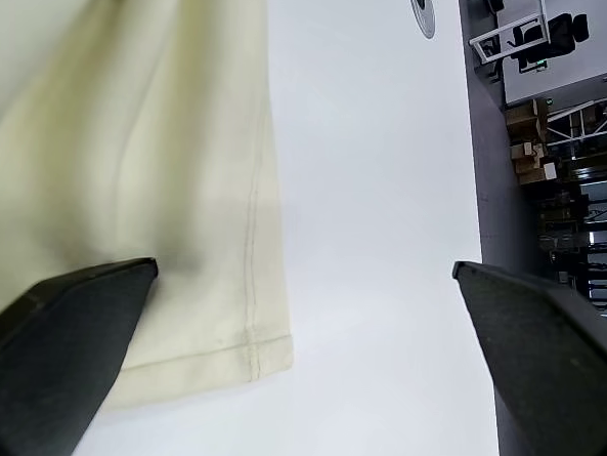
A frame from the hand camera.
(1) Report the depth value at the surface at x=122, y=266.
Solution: Estimated at 3 in.
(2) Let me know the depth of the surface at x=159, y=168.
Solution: Somewhere near 4 in.
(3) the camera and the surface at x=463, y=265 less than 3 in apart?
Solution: No
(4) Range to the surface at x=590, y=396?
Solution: About 2 in from the camera.
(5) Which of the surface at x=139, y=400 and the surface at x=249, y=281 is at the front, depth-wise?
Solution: That's the surface at x=139, y=400.
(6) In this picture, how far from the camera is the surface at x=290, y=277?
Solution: The camera is 5 in from the surface at x=290, y=277.
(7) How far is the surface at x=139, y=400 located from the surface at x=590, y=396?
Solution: That's roughly 4 in.
